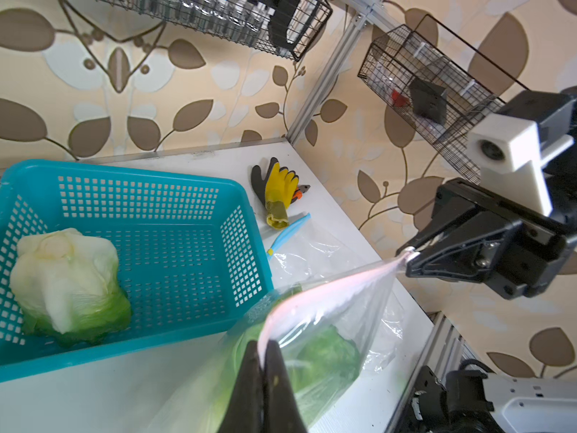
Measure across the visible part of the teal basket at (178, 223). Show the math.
Physical span ≈ 26.9 cm
Edges: (70, 162), (114, 355)
Apparent span = √((114 − 70)² + (355 − 162)²) = 198 px
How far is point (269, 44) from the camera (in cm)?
37.6
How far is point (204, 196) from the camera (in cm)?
48.4
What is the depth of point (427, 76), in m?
0.58
